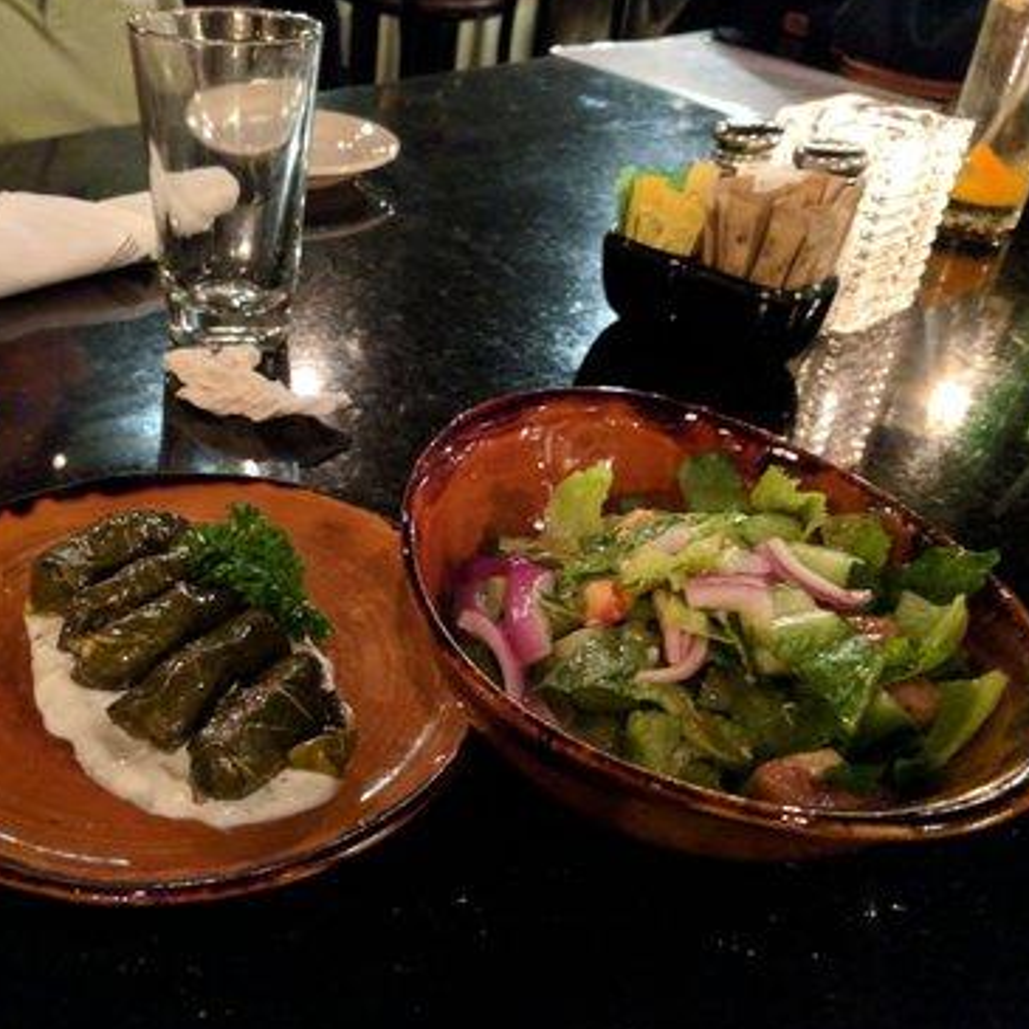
Can you tell how far the clear drinking glass at <226, 162> is from the camera? No need to be exact.
74 centimeters
How far is the parsley garnish sprig at <255, 568> from me, looking through this camera? No need to be exact.
55 centimeters
checking depth order, the dolma roll at <198, 678> or the black bowl at <709, 303> nearer the camera?
the dolma roll
How far is pixel <74, 776> from me, looking through this camera? No need to be exact.
50 centimeters
Is pixel <170, 545> less than 30 centimeters from the camera?
no
What's the z-distance of pixel <551, 897> from the camera? No need to be exact.
50 centimeters
What's the distance to pixel <909, 350> from the camera position? No need to be exact.
82 centimeters
What's the spatial distance between the clear drinking glass at <226, 162> and the parsley garnish sprig at <255, 568>? No need to be exact.
26 centimeters
